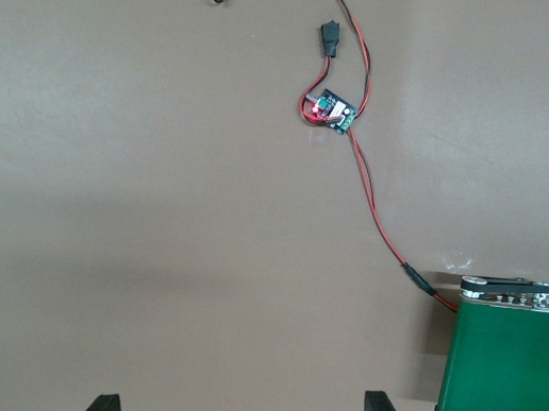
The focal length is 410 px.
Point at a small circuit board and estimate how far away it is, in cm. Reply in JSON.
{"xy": [330, 106], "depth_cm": 50.1}
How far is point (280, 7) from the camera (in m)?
0.487
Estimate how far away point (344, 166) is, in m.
0.523
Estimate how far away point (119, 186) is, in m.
0.532
